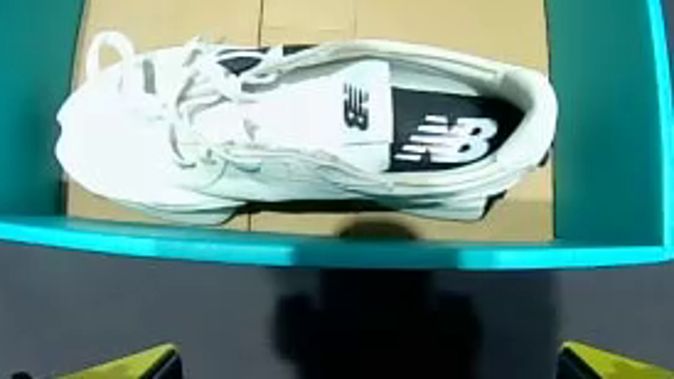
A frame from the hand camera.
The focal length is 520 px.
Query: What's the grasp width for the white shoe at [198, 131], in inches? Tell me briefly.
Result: The width across the white shoe at [198, 131] works out to 3.0 in.
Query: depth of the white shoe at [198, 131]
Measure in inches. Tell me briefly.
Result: The white shoe at [198, 131] sits 10.1 in from the camera.
